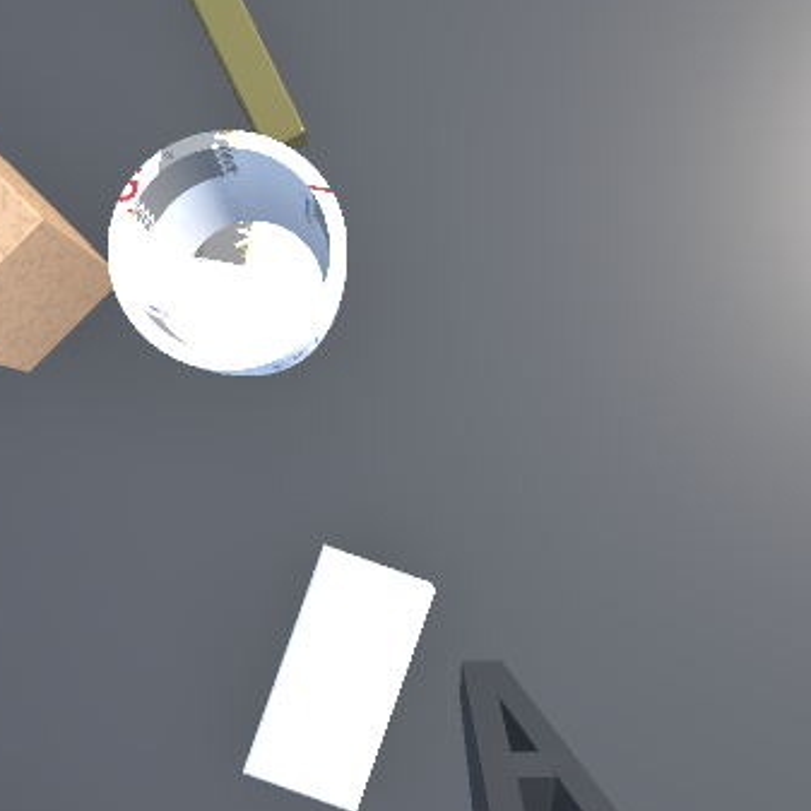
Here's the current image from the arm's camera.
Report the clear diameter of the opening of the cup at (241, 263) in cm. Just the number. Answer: 4.4
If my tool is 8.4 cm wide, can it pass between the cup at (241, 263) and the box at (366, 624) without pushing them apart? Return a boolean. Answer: false
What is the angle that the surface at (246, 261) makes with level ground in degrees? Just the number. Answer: 0
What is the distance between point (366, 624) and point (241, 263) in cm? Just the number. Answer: 10.1
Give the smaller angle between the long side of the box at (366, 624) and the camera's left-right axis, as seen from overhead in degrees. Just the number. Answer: 70
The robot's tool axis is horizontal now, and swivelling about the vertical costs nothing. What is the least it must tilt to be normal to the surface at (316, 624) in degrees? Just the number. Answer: 90
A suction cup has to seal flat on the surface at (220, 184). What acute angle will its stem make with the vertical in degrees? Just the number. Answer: 87
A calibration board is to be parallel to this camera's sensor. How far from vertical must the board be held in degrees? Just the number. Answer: 87
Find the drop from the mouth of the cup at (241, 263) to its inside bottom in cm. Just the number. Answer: 6.3
